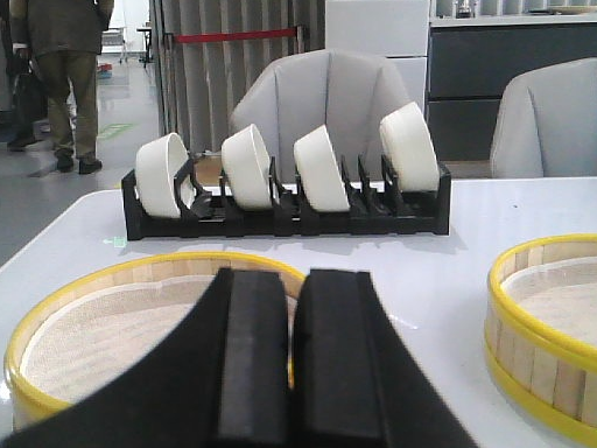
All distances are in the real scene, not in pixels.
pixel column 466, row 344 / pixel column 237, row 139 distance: 15 inches
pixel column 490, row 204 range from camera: 32 inches
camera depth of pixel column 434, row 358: 19 inches
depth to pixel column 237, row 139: 29 inches
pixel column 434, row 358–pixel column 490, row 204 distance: 16 inches
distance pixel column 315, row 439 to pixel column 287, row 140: 60 inches
